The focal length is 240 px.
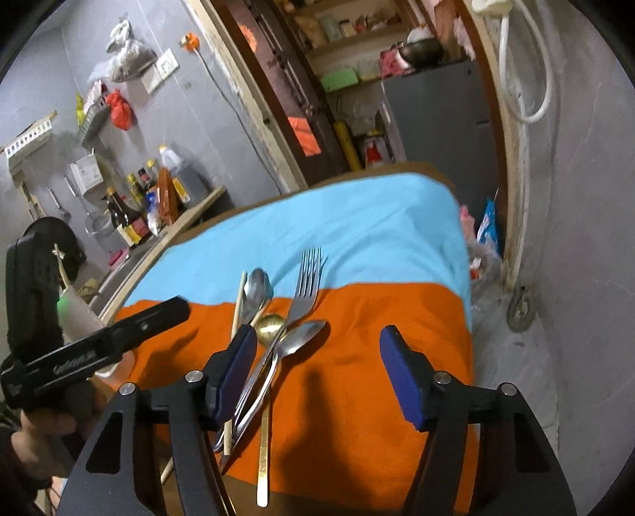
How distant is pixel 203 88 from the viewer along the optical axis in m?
0.54

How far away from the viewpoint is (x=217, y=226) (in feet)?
1.17

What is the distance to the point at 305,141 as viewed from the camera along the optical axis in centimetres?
136.7

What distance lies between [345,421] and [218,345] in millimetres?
134

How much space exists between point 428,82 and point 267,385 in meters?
1.04

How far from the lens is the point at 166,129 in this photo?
2.119 ft

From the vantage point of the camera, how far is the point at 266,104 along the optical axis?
0.61m

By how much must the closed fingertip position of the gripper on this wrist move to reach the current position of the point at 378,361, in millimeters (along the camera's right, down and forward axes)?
(36, 21, 6)

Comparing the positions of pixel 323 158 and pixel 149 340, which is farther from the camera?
pixel 323 158

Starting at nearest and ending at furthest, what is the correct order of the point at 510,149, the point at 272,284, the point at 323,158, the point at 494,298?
the point at 272,284 → the point at 510,149 → the point at 494,298 → the point at 323,158

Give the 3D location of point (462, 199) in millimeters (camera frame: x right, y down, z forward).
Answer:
(690, -309, 961)

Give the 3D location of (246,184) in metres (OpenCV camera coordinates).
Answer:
(-0.228, -0.268, 0.760)

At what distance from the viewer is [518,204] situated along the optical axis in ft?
1.86

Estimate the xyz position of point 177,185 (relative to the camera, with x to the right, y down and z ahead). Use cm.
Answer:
(-45.7, -26.6, 68.7)

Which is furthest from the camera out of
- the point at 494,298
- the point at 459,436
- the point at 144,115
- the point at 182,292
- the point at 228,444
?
the point at 494,298

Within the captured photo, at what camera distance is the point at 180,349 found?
0.21m

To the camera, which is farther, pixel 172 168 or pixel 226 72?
pixel 172 168

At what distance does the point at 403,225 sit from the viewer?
0.666ft

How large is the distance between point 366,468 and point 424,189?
243mm

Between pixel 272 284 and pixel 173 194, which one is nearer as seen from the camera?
pixel 272 284

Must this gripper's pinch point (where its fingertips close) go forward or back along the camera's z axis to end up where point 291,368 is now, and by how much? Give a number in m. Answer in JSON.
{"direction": "forward", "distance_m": 0.026}

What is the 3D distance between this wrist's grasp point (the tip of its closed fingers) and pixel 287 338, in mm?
46

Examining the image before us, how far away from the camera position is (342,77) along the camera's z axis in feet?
4.35

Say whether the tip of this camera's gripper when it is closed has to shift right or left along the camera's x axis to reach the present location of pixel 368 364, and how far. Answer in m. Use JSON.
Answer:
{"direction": "right", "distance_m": 0.031}

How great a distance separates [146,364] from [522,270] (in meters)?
1.13

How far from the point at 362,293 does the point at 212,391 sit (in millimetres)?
132

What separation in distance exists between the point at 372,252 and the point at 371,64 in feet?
6.09
